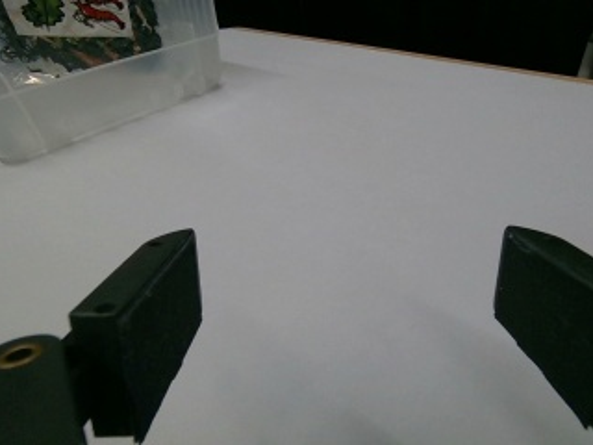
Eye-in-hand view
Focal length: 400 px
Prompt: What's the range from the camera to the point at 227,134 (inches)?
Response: approximately 12.8 inches

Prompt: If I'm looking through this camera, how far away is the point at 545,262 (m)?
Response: approximately 0.078 meters

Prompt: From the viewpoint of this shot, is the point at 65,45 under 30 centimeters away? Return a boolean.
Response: false

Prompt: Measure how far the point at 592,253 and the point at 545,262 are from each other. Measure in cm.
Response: approximately 13.9 centimeters

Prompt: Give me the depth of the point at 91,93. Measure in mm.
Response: approximately 328 millimeters

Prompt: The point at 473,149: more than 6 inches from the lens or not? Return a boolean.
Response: true

